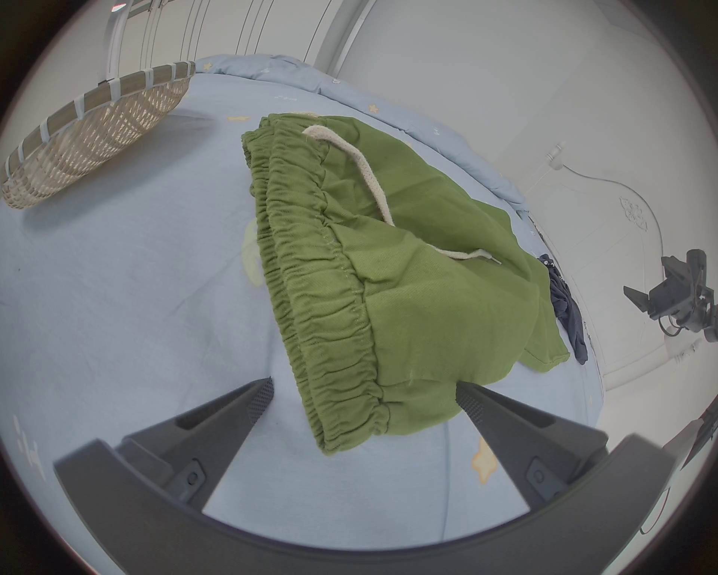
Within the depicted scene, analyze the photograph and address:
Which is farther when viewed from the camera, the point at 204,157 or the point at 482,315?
the point at 204,157

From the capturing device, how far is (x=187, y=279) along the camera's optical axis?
0.083m

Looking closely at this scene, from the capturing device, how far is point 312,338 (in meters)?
0.068

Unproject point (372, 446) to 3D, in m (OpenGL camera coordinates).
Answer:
(0.007, -0.082, -0.083)

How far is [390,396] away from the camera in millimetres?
78

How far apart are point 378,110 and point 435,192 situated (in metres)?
0.607

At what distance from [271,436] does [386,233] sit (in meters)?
0.112

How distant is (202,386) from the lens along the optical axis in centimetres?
6.6

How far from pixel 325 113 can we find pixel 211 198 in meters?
0.371

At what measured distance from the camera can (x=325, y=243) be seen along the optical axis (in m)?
0.081

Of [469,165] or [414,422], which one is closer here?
[414,422]

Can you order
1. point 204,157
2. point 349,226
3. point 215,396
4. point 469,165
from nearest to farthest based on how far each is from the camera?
point 215,396 → point 349,226 → point 204,157 → point 469,165

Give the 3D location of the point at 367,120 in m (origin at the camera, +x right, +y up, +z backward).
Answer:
(0.022, 0.455, -0.425)

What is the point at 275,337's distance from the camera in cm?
9.2

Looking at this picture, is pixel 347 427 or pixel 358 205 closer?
pixel 347 427

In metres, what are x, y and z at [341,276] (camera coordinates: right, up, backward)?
(-0.007, 0.005, -0.076)

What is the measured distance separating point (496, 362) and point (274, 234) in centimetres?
13.1

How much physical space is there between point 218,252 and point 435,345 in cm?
12.6

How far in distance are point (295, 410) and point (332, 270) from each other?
0.067 m

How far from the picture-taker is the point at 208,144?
13.7cm

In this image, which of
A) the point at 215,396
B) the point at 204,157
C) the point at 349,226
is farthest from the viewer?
the point at 204,157

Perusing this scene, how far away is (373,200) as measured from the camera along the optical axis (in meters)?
0.121

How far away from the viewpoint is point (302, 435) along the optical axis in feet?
0.243
